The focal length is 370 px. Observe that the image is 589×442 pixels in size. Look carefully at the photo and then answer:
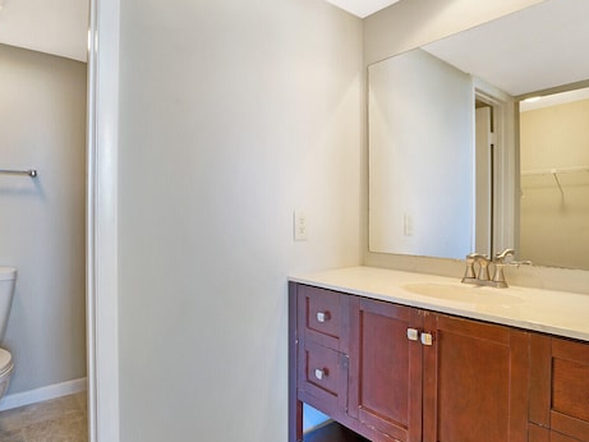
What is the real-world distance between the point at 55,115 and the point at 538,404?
2812 millimetres

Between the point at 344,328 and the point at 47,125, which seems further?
the point at 47,125

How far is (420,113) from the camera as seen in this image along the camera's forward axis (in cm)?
193

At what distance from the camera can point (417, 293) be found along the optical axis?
59.4 inches

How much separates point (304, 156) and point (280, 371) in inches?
39.3

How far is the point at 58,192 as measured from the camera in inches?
92.7

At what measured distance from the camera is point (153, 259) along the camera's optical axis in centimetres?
130

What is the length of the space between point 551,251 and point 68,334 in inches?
108

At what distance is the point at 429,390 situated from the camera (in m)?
1.20

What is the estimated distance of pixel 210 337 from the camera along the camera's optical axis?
1447 millimetres

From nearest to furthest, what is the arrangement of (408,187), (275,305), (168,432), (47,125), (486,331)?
(486,331) < (168,432) < (275,305) < (408,187) < (47,125)

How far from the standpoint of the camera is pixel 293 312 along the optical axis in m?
1.67

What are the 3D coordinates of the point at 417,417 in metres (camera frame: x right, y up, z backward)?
(0.40, -0.64, -1.23)

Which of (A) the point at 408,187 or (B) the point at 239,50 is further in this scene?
(A) the point at 408,187

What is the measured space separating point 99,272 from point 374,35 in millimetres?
1772

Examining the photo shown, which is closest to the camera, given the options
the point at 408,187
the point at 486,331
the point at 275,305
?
the point at 486,331

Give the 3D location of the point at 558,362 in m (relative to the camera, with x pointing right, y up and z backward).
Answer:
(0.65, -0.35, -0.95)

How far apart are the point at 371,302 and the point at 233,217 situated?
63cm

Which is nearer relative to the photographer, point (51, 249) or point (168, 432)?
point (168, 432)

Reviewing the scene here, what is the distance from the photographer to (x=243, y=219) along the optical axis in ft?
5.05

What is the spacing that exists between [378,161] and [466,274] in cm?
73

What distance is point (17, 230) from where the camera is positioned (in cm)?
220

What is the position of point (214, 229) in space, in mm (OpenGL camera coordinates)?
(-324, -34, -1452)
